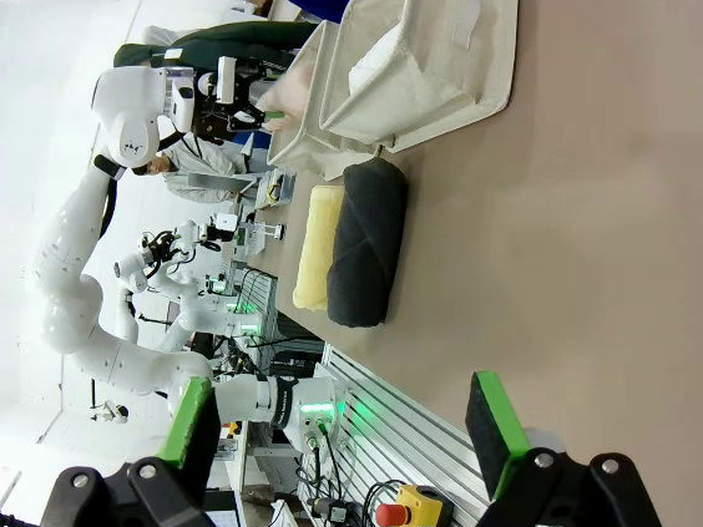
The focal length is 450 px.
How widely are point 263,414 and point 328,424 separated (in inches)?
6.01

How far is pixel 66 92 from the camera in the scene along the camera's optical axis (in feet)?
14.326

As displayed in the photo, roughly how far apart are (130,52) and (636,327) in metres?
2.312

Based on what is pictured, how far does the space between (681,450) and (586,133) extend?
24.8 centimetres

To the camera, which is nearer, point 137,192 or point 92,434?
point 92,434

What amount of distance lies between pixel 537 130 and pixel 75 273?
79.9 cm

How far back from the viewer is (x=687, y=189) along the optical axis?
0.234 meters

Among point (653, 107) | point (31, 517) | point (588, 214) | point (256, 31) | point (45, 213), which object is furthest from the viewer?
point (45, 213)

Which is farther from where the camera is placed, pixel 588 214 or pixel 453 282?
pixel 453 282

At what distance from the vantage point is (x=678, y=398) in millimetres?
218

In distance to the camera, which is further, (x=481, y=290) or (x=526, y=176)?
(x=481, y=290)

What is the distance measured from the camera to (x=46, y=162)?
4305 mm

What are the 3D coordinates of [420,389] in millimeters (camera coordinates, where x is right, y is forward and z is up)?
(78, 490, -140)

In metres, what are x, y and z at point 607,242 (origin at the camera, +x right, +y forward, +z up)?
(0.186, 0.295, 0.016)

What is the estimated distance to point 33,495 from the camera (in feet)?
9.124

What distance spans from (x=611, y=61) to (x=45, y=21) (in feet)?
20.386

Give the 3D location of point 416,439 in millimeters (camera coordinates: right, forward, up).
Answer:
(112, 731, -299)

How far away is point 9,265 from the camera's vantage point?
409.1 centimetres

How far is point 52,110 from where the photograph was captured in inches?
169.20

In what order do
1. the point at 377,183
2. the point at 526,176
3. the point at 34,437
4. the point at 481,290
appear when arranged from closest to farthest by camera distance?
the point at 526,176
the point at 481,290
the point at 377,183
the point at 34,437

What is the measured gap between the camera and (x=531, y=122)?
39.0 cm

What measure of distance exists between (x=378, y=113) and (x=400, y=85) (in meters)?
0.090

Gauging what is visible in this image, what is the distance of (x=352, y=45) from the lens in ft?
2.109
